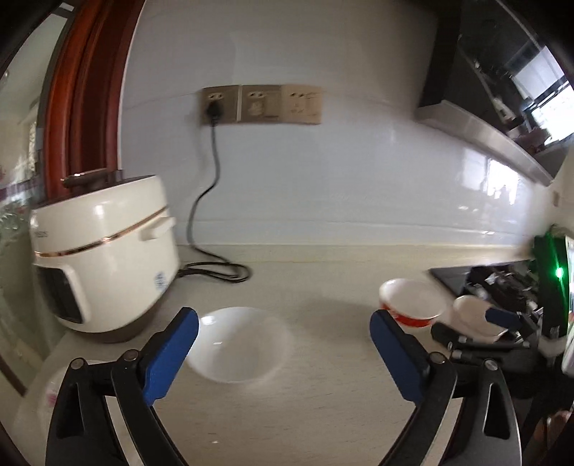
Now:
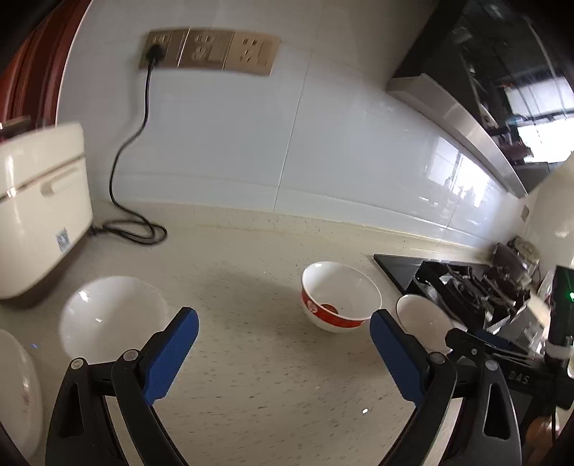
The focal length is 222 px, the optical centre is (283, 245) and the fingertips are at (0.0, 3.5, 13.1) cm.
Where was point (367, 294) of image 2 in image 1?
[432, 299]
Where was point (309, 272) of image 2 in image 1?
[383, 289]
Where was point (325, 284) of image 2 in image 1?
[398, 296]
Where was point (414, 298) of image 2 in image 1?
[467, 297]
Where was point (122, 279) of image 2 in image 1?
[235, 309]
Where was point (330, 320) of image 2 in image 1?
[407, 322]
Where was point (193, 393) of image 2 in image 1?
[306, 394]
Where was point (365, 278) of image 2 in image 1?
[426, 288]
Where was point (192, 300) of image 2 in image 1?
[289, 323]
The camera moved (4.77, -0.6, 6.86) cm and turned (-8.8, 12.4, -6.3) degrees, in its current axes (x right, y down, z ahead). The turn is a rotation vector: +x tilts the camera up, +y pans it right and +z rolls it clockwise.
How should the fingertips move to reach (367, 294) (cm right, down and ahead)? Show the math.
Same point in image 1: (432, 299)
Lens distortion: too large to triangulate
Estimated depth ~ 28.2 cm
Right of the camera ~ 11.5 cm
Down from the camera ~ 6.6 cm
From the fingertips = (right, down, depth) - fingertips = (11.5, 6.6, 28.2) - (0.0, 3.5, 13.1) = (11.5, 3.1, 15.1) cm
If I closed now, would that point be between the fingertips? no
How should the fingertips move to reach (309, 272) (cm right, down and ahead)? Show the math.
Same point in image 1: (383, 289)
Lens distortion: too large to triangulate
Estimated depth ~ 28.6 cm
Right of the camera = (x - centre x) * depth / focal length = (309 - 283) * 28.6 / 222 = 3.3 cm
Down from the camera = (y - centre y) * depth / focal length = (272 - 245) * 28.6 / 222 = 3.5 cm
From the fingertips = (right, down, depth) - fingertips = (3.3, 3.5, 28.6) - (0.0, 3.5, 13.1) = (3.3, 0.0, 15.5) cm
If I closed now, would that point be between the fingertips? no
